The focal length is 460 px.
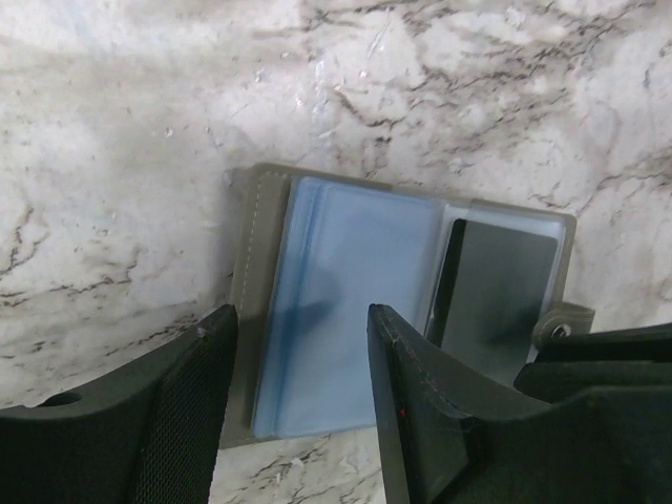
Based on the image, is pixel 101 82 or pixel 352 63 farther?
pixel 352 63

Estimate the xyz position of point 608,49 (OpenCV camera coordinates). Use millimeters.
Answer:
(134, -99, 226)

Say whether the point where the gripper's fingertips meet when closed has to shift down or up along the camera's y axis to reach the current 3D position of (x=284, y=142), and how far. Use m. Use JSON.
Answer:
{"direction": "up", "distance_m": 0.059}

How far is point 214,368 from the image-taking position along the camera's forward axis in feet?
0.373

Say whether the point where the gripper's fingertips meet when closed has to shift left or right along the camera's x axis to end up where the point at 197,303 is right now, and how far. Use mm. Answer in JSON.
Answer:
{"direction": "left", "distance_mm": 37}

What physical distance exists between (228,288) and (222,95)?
6.6 cm

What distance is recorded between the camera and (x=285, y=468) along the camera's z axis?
0.188 m

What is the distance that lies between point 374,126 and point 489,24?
7.0 cm

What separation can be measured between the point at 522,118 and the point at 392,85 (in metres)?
0.071

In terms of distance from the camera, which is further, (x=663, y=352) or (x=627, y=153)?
(x=627, y=153)

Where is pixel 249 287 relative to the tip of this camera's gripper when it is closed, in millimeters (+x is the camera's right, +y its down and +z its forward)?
(-21, -8, 16)

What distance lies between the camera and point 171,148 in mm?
145

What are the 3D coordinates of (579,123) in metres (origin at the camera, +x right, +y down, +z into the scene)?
(0.120, -0.063, 0.226)

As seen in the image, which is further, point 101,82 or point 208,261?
point 208,261

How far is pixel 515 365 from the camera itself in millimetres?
220

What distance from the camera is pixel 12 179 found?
0.127 m

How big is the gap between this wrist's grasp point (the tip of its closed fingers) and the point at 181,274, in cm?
4.4

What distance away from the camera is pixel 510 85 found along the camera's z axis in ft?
0.665

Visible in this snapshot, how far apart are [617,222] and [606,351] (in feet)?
0.375

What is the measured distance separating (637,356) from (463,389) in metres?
0.121

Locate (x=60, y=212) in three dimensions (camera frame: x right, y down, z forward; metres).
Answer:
(-0.083, -0.012, 0.134)

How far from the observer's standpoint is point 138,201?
14.3cm

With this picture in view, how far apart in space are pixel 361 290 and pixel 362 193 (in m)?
0.036

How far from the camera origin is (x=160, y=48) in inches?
5.45

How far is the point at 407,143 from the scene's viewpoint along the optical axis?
0.605 feet

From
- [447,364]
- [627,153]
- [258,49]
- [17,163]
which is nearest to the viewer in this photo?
[447,364]

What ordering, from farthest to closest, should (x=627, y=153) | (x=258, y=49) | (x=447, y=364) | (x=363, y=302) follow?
(x=627, y=153)
(x=363, y=302)
(x=258, y=49)
(x=447, y=364)
